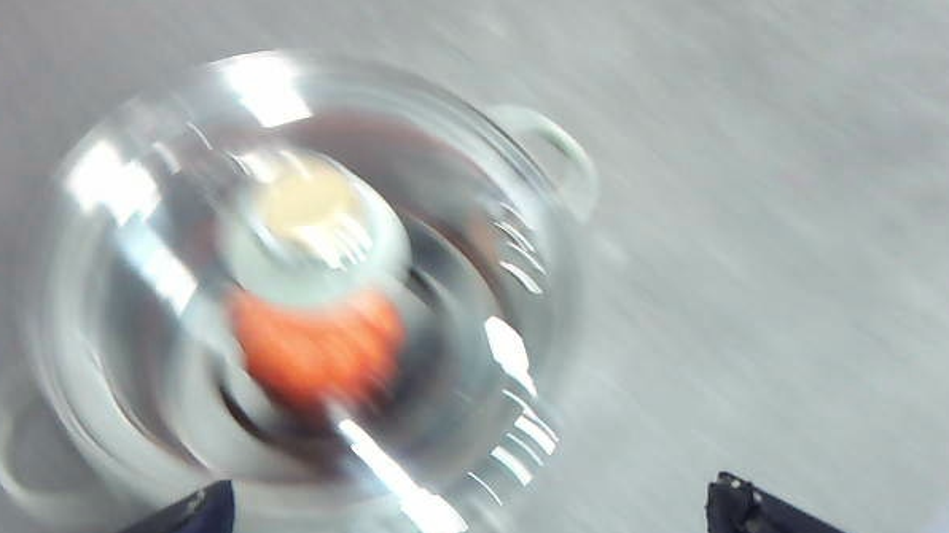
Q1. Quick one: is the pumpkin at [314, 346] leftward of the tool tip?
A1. yes

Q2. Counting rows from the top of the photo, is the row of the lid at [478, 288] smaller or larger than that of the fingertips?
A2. The row number is smaller for the lid at [478, 288].

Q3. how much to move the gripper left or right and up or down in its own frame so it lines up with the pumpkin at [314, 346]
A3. Move the gripper 0.073 meters left and 0.041 meters down.

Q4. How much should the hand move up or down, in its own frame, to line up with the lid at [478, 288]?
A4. In gripper coordinates, the vertical correction needed to align with the lid at [478, 288] is 0.042 meters down.

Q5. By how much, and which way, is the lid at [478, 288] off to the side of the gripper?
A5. 0.003 meters right or so.

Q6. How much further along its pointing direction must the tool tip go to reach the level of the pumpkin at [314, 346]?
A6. 0.198 meters more.

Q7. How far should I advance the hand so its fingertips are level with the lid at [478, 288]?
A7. Around 0.299 meters forward.

